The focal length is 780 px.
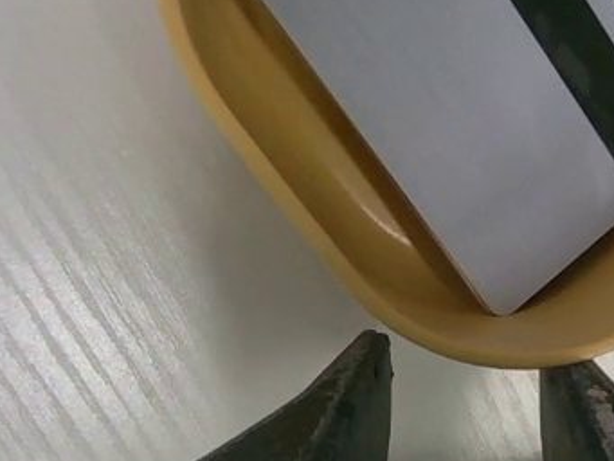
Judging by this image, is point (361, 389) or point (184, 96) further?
point (184, 96)

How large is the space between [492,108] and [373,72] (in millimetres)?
21

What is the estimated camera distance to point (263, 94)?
0.135 m

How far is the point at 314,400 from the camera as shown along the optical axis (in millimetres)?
107

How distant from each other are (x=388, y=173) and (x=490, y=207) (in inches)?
0.75

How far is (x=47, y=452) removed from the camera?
15.4 centimetres

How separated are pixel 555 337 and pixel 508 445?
49mm

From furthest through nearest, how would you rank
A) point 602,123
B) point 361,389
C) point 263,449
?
point 602,123, point 361,389, point 263,449

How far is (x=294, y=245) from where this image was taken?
0.503ft

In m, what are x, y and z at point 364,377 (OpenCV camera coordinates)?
(0.009, 0.022, 0.117)

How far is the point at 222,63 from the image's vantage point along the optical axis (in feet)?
0.436

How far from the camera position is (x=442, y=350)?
0.406 ft

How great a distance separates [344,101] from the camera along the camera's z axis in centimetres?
13.0

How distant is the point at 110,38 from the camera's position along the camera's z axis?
0.148m

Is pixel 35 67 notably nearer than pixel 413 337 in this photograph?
No

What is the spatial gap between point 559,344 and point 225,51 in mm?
72

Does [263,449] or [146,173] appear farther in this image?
[146,173]

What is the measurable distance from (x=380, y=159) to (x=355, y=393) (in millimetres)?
42

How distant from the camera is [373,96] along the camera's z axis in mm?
130

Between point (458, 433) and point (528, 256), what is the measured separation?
4.6 cm

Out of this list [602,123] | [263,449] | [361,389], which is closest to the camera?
[263,449]

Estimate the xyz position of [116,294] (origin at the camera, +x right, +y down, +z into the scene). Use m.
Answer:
(-0.034, 0.012, 0.152)

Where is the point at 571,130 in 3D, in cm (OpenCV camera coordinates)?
(4.7, -1.8, 13.4)
